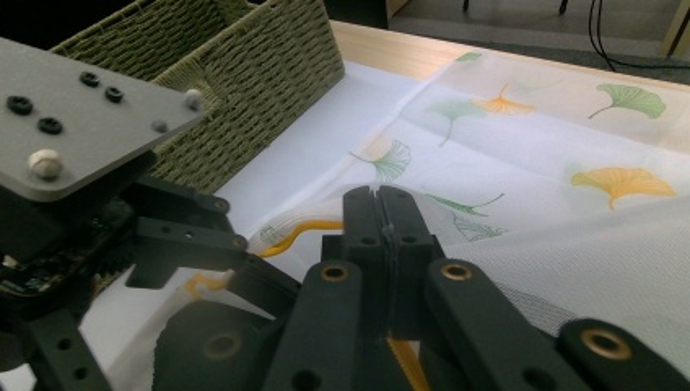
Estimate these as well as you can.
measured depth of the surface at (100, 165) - 85 mm
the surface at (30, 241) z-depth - 98 mm
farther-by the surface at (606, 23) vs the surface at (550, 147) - 1041 mm
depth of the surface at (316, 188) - 333 mm
